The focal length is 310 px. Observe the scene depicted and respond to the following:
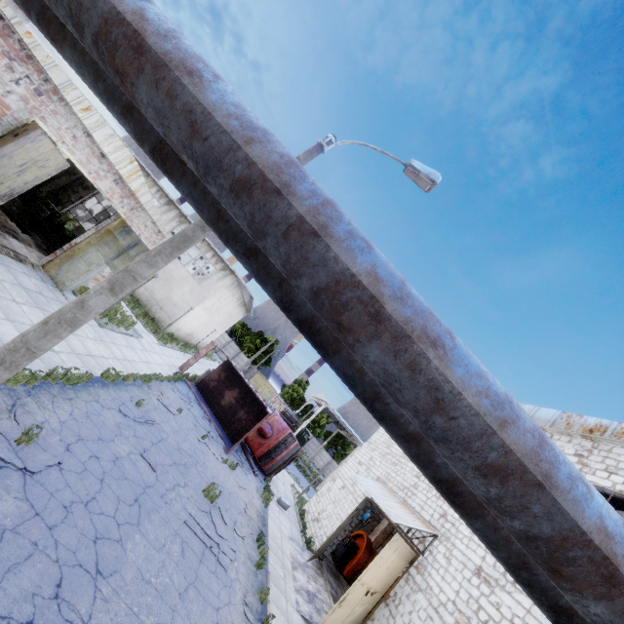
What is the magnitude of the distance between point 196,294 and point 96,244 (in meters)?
13.5

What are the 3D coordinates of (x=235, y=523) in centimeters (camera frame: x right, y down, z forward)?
(-286, 789, 1166)

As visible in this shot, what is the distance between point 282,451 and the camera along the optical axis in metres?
21.0

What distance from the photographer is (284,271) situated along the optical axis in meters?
2.03

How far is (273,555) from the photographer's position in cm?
1254

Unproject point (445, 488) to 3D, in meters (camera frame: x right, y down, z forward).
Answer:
(1.18, 1.57, 2.77)

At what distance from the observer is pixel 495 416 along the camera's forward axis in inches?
68.7

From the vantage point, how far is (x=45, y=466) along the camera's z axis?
6.00 meters

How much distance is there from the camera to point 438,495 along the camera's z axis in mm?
13477

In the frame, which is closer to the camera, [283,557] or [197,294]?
[283,557]

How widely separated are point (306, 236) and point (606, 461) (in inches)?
503

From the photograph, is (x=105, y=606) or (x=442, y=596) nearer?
(x=105, y=606)

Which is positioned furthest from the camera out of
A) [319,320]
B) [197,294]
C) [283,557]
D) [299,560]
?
[197,294]

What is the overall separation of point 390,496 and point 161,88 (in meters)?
17.2

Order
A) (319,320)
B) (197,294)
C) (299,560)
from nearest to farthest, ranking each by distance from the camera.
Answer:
(319,320), (299,560), (197,294)

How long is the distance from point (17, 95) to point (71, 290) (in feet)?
26.7

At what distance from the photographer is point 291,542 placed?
15.5 metres

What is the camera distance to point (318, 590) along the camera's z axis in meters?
13.1

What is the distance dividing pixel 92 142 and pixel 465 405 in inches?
536

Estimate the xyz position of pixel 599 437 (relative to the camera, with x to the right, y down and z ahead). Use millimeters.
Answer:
(9239, 4031, 10039)

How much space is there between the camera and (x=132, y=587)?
5.79 m

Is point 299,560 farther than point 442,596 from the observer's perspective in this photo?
Yes

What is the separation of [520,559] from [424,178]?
7.08 m
